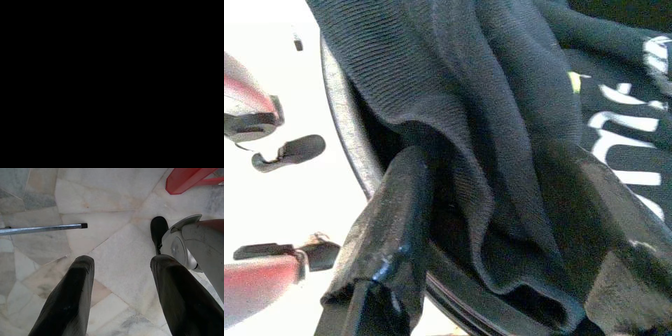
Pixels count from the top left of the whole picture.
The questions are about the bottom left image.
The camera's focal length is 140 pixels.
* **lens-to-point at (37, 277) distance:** 0.75 m.
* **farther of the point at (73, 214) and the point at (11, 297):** The point at (11, 297).
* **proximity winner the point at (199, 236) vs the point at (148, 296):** The point at (199, 236).
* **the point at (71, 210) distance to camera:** 0.64 m.
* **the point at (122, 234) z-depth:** 0.63 m.
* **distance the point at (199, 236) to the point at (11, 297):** 1.01 m.
